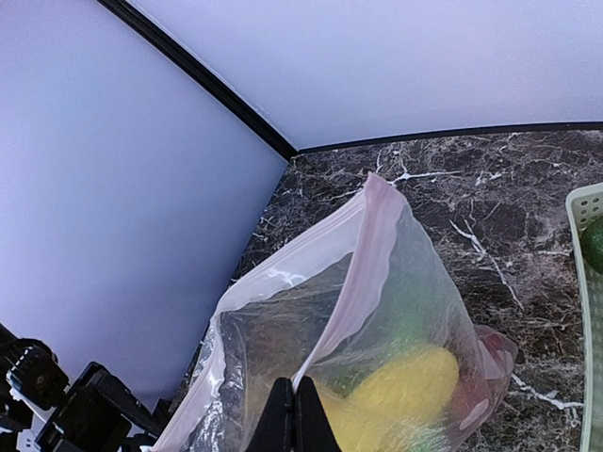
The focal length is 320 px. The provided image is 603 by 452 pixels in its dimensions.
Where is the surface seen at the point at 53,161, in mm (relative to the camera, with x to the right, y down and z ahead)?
(-467, -127, 502)

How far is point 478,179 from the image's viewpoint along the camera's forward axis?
423 millimetres

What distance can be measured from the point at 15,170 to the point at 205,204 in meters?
0.431

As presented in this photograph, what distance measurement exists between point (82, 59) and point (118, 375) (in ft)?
2.250

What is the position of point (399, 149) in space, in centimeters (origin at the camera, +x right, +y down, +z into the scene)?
(19.9, -14.5, 57.1)

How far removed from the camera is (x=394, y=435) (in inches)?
6.43

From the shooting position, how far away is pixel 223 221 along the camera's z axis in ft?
2.482

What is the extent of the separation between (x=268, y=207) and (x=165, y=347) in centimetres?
41.1

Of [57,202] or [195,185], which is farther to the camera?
[195,185]

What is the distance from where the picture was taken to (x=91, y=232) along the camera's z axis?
1.844ft

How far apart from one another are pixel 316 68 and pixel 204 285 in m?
0.530

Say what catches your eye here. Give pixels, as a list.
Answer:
- pink zipper (363, 273)

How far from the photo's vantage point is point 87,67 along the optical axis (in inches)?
20.66

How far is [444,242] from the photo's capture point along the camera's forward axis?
1.367ft

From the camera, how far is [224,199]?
755 millimetres

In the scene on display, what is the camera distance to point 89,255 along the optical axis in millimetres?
560

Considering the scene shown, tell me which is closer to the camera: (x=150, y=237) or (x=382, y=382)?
(x=382, y=382)
